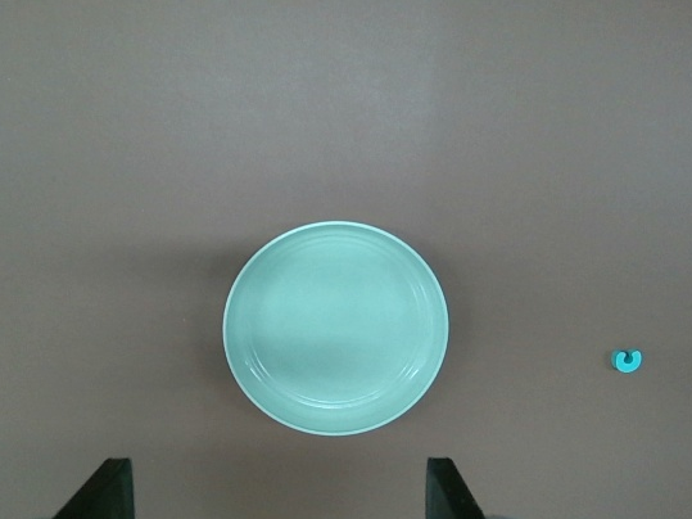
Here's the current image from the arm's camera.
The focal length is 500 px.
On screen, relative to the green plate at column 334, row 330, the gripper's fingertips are lower.
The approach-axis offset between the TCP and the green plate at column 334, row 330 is 296 mm.
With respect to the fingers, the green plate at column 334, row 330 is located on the right.
